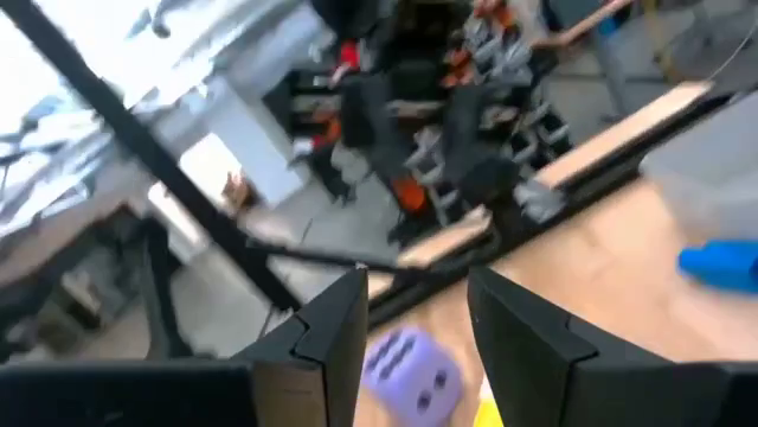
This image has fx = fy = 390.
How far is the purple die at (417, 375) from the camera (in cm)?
39.0
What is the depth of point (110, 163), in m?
4.537
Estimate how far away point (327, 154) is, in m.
4.066
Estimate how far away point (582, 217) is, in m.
0.539
